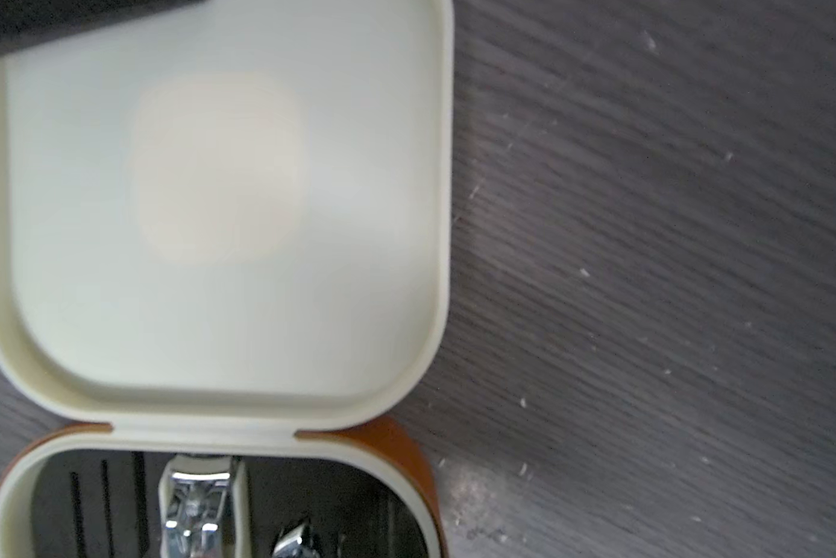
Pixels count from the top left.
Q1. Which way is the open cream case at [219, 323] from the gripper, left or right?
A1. left

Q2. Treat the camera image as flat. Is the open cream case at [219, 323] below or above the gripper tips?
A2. above

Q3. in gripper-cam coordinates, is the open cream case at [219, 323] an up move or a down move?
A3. up

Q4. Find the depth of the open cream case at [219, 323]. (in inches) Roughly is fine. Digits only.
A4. 4

